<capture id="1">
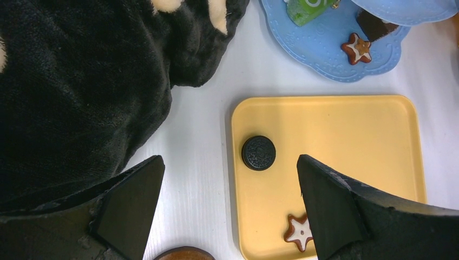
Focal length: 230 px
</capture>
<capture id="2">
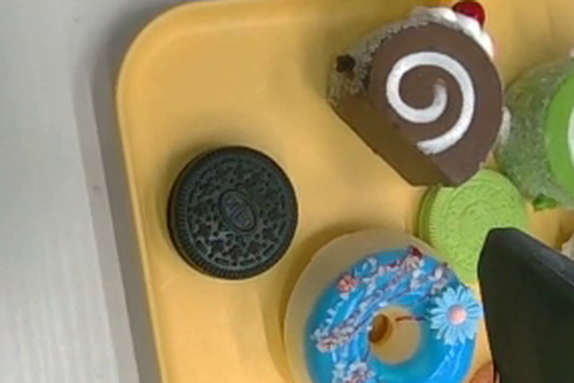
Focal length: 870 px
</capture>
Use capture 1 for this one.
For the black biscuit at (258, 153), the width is 4.7 cm.
